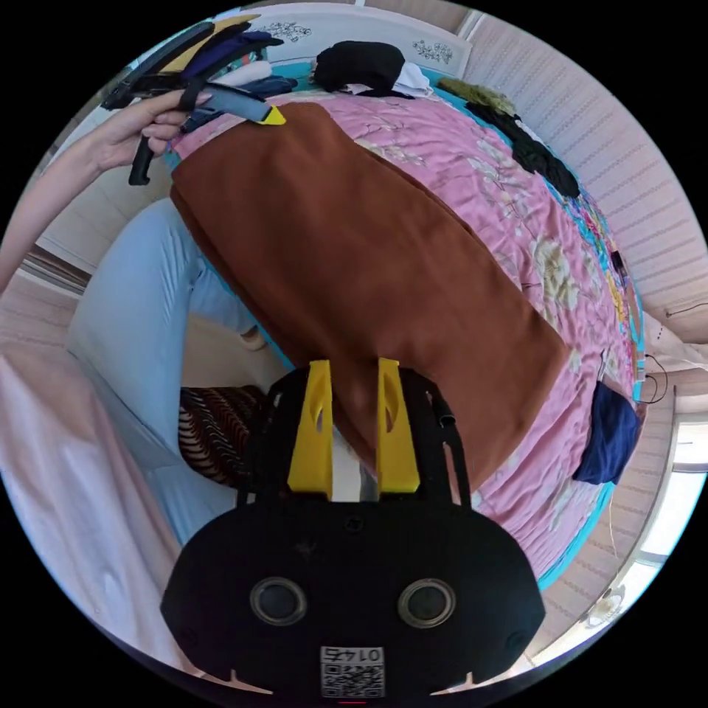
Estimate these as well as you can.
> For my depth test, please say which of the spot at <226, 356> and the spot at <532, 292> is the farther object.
The spot at <226, 356>.
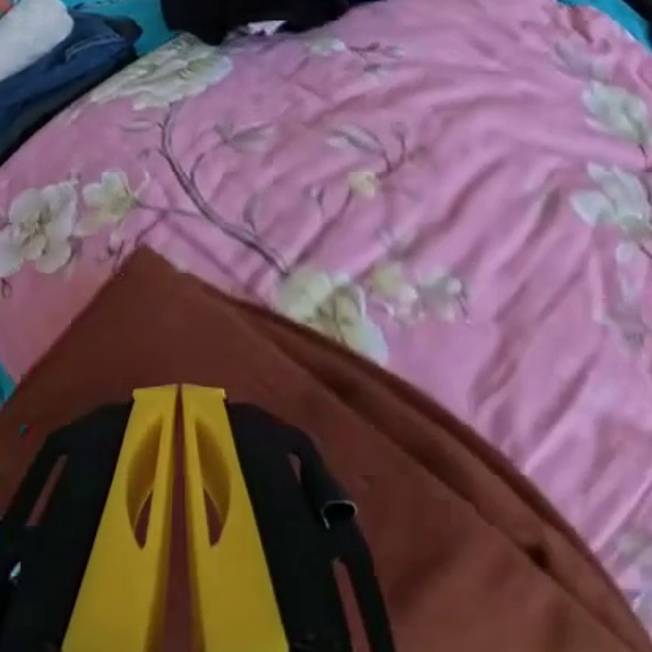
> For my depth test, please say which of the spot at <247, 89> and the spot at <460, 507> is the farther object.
The spot at <247, 89>.
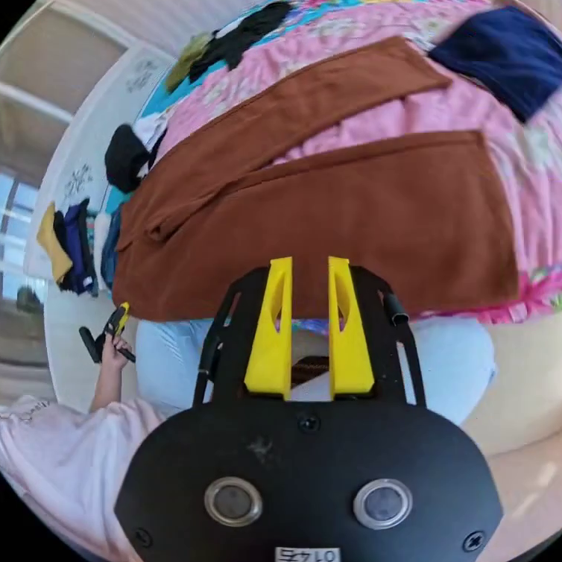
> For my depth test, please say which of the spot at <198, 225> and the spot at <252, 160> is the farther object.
The spot at <198, 225>.
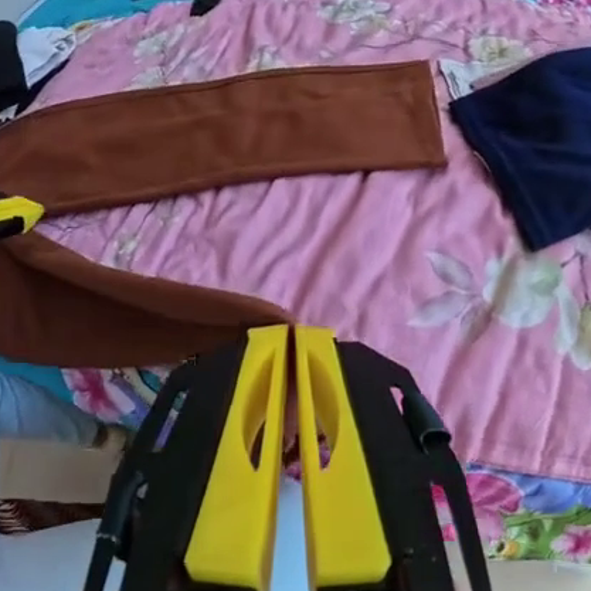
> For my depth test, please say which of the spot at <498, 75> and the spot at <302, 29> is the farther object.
The spot at <302, 29>.
